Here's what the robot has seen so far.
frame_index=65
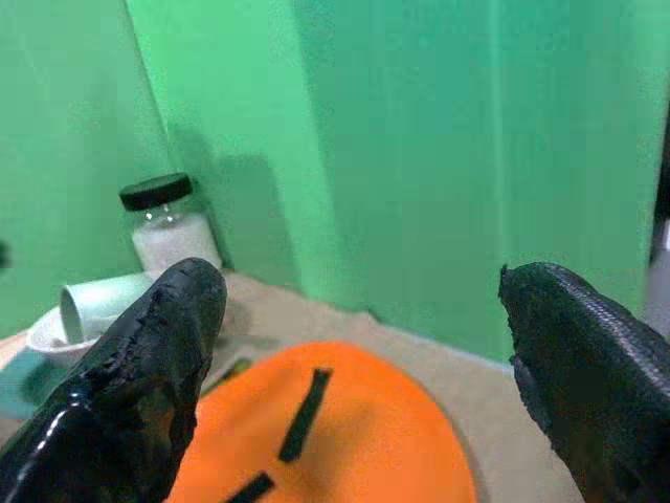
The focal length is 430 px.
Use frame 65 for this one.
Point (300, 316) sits 0.478 meters from the camera.
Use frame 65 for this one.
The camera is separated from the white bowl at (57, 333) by 0.451 meters.
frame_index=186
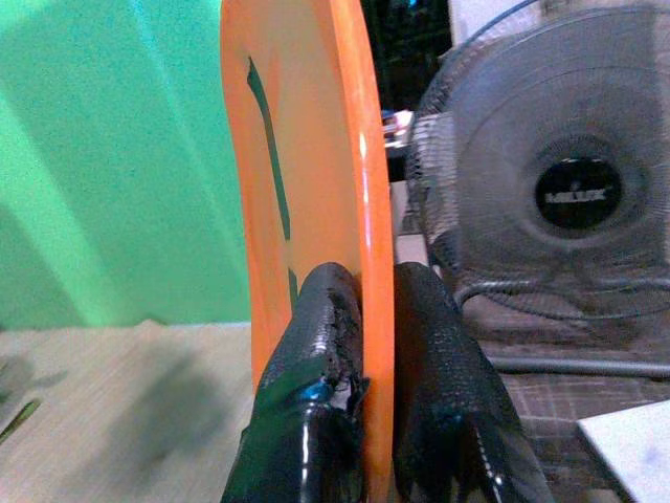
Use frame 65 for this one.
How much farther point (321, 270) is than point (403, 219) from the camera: 0.114 meters.
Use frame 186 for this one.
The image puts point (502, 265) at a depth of 0.658 meters.
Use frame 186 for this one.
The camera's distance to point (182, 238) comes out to 0.429 meters.
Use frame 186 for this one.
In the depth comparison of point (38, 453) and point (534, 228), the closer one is point (38, 453).
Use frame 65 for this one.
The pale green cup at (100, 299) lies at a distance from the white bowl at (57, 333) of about 0.087 meters.
